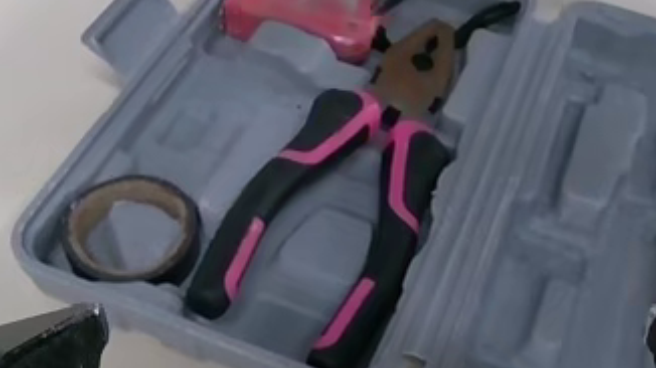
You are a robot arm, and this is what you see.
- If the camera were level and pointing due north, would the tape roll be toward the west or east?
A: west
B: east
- A
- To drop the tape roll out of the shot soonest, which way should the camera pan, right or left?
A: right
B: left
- A
